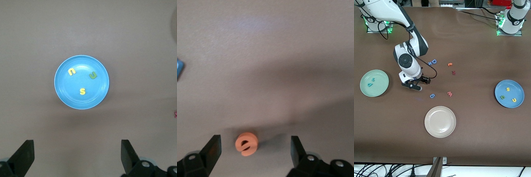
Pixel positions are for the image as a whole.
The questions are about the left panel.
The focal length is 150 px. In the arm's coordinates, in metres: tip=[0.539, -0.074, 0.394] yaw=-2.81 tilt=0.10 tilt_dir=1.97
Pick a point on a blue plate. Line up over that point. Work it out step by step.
Blue plate: pixel (79, 100)
Going straight down, the gripper lands at: (84, 84)
Gap right in the image ≈ -0.020 m
Gap up in the image ≈ -0.060 m
Image right, in the arm's axes = (cos(yaw), sin(yaw)) = (cos(-2.81), sin(-2.81)) = (-0.946, -0.326)
Image up, in the arm's axes = (-sin(yaw), cos(yaw)) = (0.326, -0.946)
Move = gap right · image right + gap up · image up = -0.020 · (-0.946, -0.326) + (-0.060) · (0.326, -0.946) = (-0.001, 0.063) m
New position = tip + move = (0.539, -0.074) + (-0.001, 0.063) = (0.538, -0.011) m
Length of the move = √((-0.001)² + 0.063²) = 0.063 m
Lined up before moving (within 0.02 m)? 0.063 ≥ 0.02, so no
